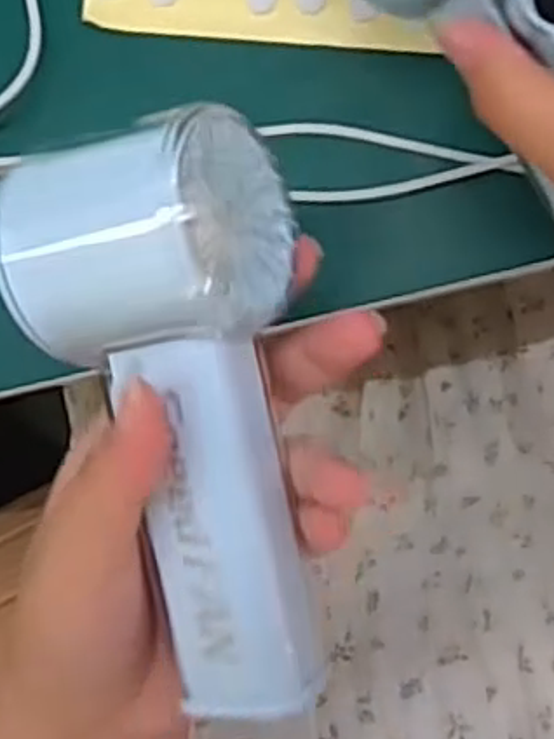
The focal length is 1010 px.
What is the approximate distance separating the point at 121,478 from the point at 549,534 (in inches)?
9.39

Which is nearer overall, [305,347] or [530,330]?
[305,347]

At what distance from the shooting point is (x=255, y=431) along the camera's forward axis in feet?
0.845

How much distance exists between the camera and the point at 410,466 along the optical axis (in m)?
0.475

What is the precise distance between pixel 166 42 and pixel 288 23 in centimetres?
4.3

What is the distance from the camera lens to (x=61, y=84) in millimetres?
351

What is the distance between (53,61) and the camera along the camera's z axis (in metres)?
0.350

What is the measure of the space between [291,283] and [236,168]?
0.119 ft

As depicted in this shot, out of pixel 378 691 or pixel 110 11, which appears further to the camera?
pixel 378 691

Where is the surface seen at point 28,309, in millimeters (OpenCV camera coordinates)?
(-62, -15, 255)

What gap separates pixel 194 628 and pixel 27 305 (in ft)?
0.306

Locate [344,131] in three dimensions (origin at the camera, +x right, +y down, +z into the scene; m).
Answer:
(0.023, -0.081, 0.345)

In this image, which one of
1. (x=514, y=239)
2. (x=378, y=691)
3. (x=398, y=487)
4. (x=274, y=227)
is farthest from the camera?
(x=398, y=487)

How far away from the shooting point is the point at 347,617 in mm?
427

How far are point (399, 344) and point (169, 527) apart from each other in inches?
10.59

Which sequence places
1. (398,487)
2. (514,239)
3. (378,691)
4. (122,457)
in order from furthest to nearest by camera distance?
(398,487) → (378,691) → (514,239) → (122,457)

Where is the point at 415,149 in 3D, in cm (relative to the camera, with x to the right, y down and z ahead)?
(4.7, -7.5, 34.1)

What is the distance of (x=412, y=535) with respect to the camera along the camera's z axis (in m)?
0.448

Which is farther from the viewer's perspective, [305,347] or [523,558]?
[523,558]

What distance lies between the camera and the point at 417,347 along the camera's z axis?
0.506m

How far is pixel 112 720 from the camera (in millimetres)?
284

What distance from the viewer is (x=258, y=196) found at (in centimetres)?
25.8

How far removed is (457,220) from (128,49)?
0.418 feet
